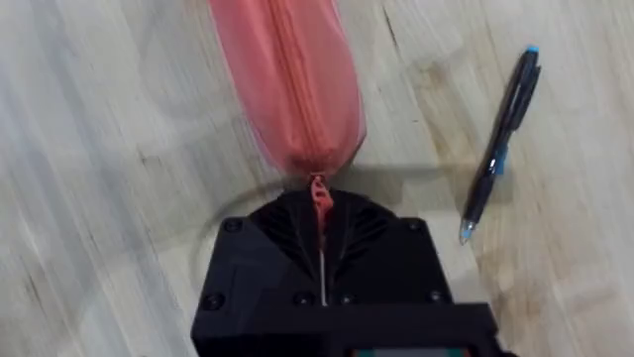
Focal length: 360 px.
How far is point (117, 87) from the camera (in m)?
0.28
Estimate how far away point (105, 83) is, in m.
0.28
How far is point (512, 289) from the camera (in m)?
0.27
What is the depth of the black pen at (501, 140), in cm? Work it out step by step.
True size ≈ 14.9 cm
Opposite edges: (463, 244), (536, 47)
Size in pixels = √((536 − 463)² + (244 − 47)²) = 210 px
Depth = focal length × true size / size in pixels = 360 × 14.9 / 210 = 25.5 cm
